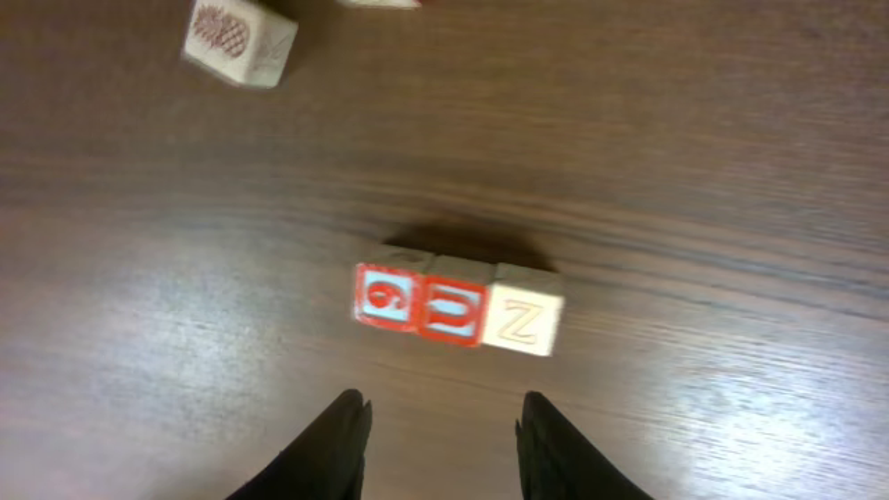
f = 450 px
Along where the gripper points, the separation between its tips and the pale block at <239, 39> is 0.129 m.
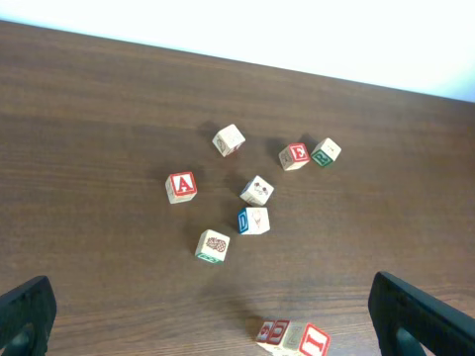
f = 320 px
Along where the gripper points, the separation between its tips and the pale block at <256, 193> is 0.313 m.
